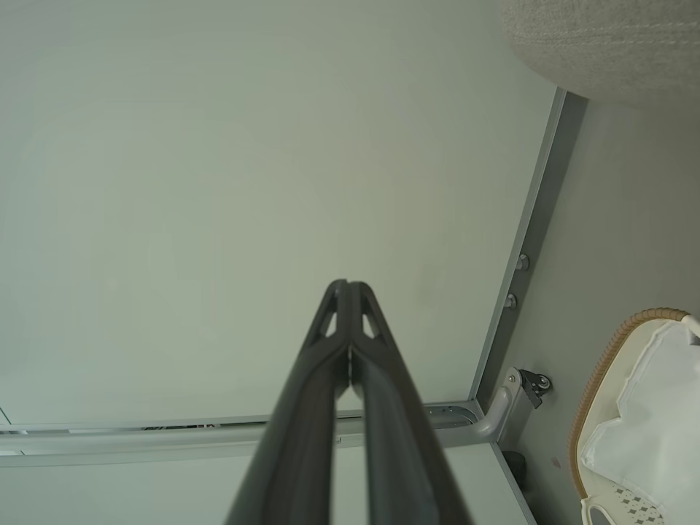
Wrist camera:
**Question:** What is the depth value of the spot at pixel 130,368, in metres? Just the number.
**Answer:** 0.756

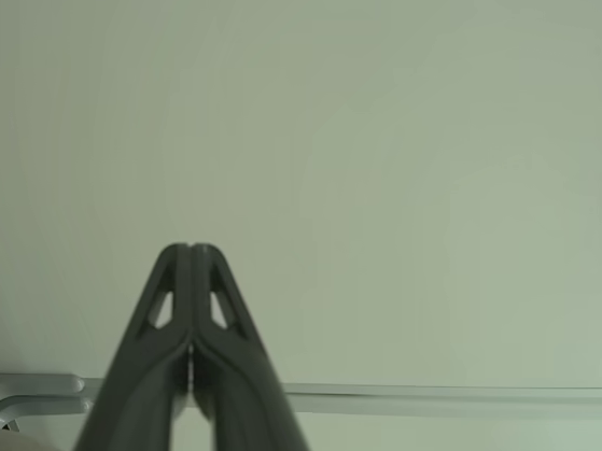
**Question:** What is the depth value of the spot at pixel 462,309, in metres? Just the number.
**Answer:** 0.771

